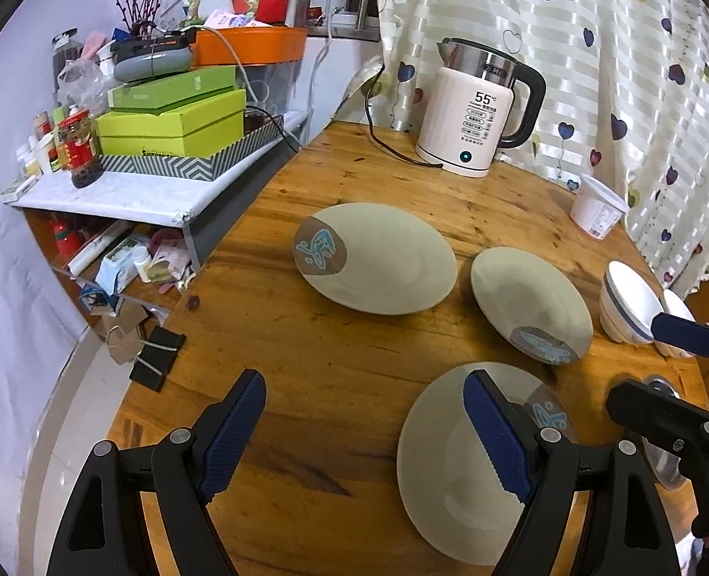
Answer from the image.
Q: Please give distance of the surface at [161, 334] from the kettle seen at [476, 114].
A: 0.504 m
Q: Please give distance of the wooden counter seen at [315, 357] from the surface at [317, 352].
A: 0.005 m
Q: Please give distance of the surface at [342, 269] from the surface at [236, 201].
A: 0.293 m
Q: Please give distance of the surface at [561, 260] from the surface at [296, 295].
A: 0.353 m
